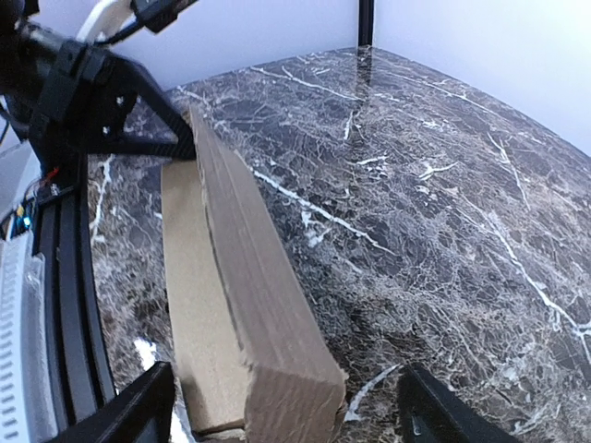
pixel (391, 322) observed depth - 0.212 metres
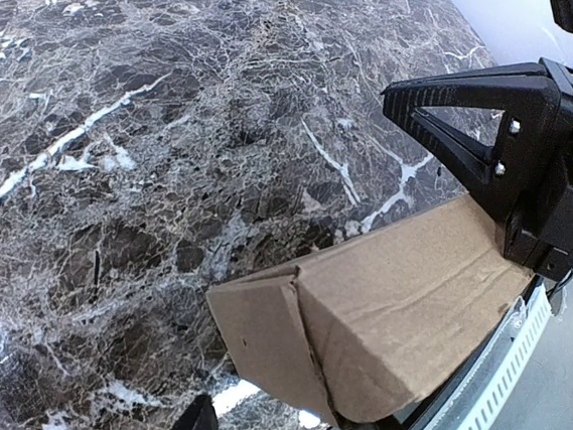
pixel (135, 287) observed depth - 0.159 metres
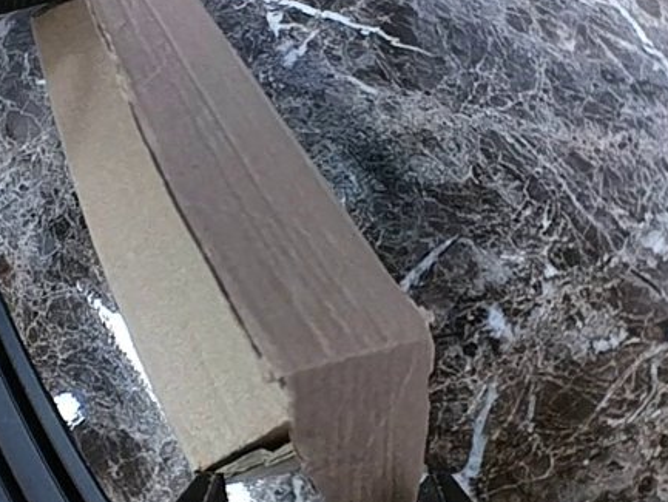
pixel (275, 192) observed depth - 0.115 metres
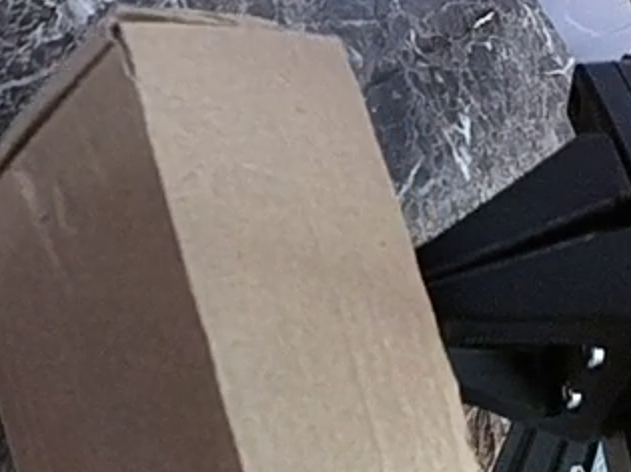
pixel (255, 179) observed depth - 0.104 metres
